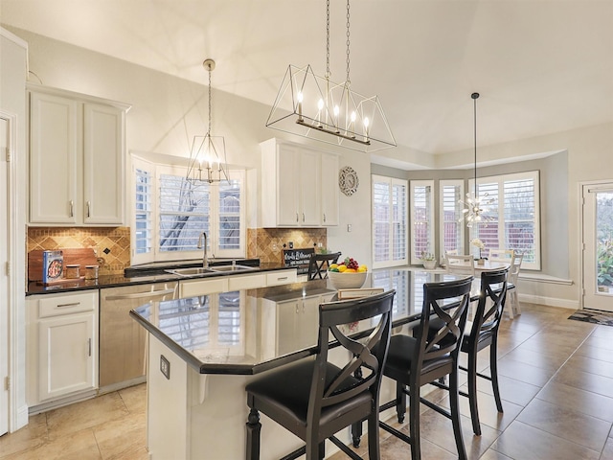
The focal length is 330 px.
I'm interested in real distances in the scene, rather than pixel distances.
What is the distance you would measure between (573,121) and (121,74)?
6377 mm

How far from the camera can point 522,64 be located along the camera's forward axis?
433 centimetres

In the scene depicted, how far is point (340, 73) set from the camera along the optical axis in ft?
13.8

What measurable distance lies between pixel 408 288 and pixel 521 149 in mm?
4990

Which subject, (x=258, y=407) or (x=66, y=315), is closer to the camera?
(x=258, y=407)

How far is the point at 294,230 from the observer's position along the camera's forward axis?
4.83 meters

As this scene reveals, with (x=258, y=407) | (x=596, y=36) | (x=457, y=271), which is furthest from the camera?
(x=457, y=271)

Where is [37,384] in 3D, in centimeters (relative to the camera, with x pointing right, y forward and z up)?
(-196, 244, -113)

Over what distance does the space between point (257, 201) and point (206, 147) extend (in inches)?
36.7

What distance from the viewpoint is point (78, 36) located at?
2.98 metres

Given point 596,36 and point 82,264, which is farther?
point 596,36

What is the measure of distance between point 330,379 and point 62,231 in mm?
2839

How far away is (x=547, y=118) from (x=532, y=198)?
1524 mm

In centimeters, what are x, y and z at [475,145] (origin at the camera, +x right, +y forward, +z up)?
(302, 598, 151)

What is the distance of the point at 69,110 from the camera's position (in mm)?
2744

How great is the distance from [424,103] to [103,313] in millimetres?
5114

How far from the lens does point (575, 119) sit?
5250 mm

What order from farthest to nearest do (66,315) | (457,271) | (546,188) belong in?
(546,188) > (457,271) > (66,315)

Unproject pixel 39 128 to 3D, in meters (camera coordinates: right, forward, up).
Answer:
(-2.09, 2.62, 0.79)

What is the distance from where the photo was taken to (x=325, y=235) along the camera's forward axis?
516 cm

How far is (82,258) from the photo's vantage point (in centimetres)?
309

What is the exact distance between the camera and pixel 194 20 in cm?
314

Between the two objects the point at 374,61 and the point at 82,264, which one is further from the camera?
the point at 374,61
